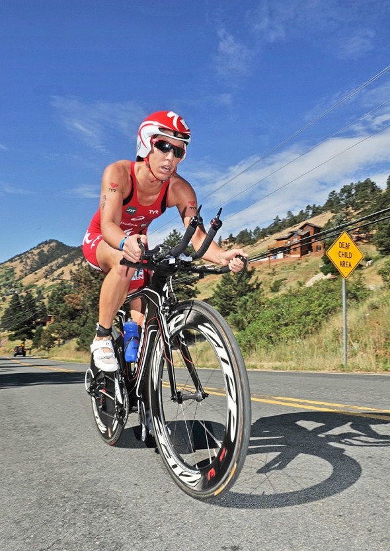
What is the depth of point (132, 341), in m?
3.471
